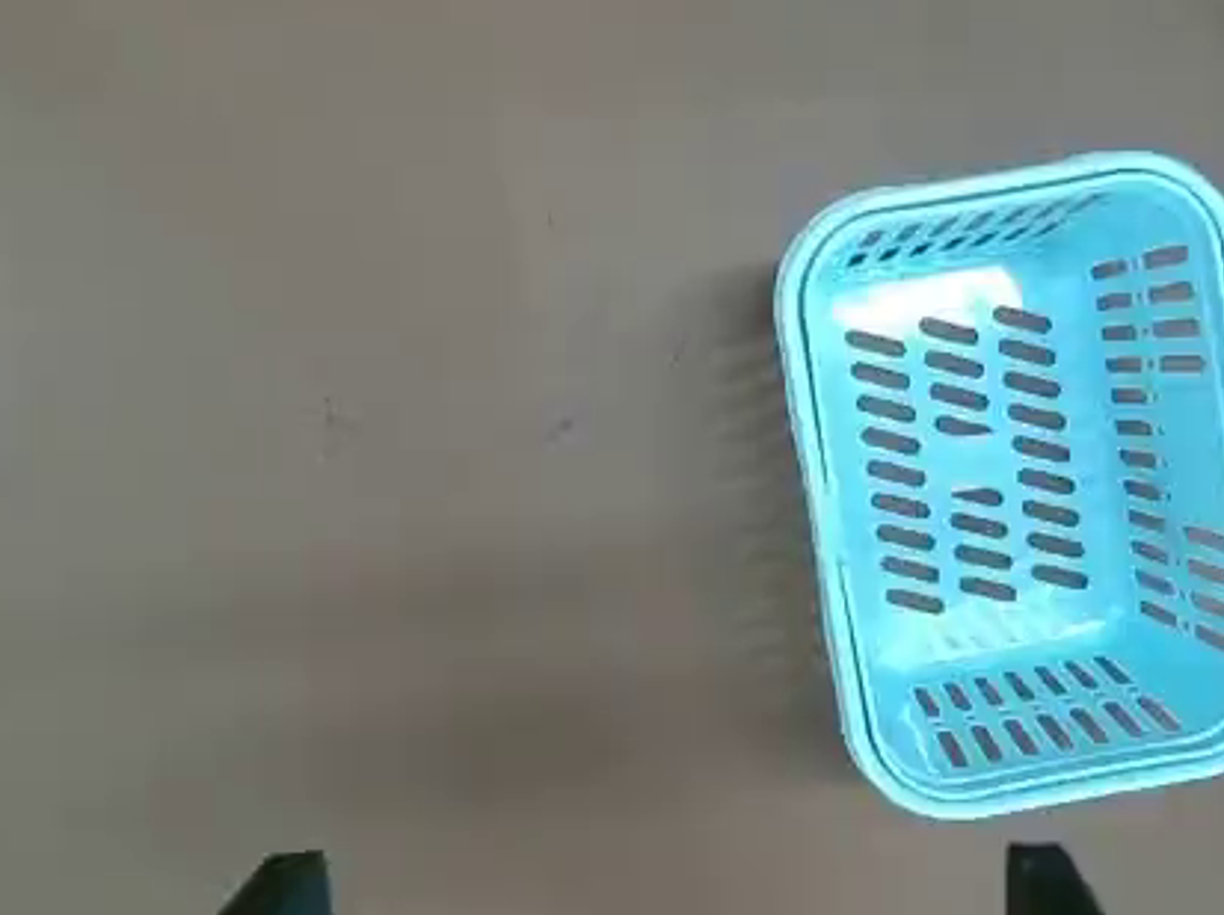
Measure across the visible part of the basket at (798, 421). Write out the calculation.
Real size ≈ 27.2 cm
Opposite edges: (993, 176), (1090, 796)
Apparent size = sqrt((1090 - 993)^2 + (796 - 176)^2) = 628 px
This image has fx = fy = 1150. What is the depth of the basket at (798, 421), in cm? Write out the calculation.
Depth = focal length * real size / apparent size = 1150 * 27.2 / 628 = 49.8 cm
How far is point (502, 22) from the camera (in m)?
0.617
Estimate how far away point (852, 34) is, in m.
0.623
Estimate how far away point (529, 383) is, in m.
0.632
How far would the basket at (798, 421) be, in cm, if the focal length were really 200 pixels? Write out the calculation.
Depth = focal length * real size / apparent size = 200 * 27.2 / 628 = 8.7 cm
